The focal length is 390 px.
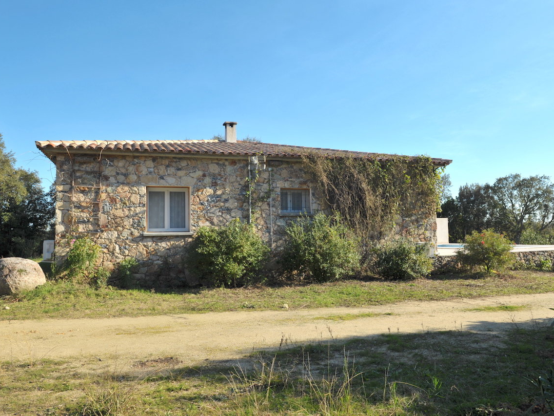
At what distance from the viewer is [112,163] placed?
408 inches

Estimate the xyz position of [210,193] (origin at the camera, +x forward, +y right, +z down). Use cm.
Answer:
(1096, -186, -40)

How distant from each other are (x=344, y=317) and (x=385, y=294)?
2599 mm

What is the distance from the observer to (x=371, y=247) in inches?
465

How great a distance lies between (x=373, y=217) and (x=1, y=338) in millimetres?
9530

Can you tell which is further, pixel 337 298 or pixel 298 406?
pixel 337 298

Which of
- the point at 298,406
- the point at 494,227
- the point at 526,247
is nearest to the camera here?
the point at 298,406

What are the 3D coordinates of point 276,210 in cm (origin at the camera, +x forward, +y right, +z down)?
(1139, -2, 7)

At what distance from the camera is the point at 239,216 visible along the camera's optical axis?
1113 cm

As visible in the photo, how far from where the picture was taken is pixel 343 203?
11.7 m

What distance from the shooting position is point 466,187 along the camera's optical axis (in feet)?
102

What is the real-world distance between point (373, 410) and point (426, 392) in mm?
644

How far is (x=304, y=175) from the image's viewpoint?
11701mm

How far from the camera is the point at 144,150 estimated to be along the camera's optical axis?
401 inches

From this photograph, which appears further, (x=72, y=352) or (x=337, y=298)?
(x=337, y=298)

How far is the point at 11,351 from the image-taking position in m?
4.91

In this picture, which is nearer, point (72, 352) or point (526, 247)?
point (72, 352)

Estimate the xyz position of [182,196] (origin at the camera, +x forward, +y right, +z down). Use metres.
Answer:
(11.04, -2.68, -0.34)

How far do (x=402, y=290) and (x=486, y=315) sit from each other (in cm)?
285

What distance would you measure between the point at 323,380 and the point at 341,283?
6987mm

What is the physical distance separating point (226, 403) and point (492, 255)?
35.0 ft

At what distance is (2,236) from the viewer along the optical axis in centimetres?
2331

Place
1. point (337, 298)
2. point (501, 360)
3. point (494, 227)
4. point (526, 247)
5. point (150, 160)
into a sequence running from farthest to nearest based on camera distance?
point (494, 227) → point (526, 247) → point (150, 160) → point (337, 298) → point (501, 360)
